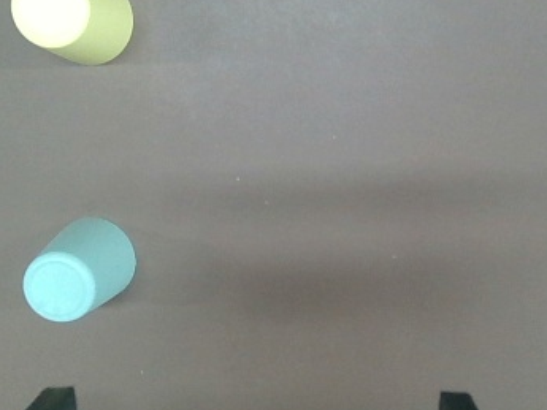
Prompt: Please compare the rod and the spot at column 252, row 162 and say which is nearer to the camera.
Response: not in the image

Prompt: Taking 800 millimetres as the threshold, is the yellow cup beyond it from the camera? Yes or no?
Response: no

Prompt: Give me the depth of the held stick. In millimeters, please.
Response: not in the image

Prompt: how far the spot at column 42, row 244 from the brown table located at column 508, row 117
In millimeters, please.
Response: 427

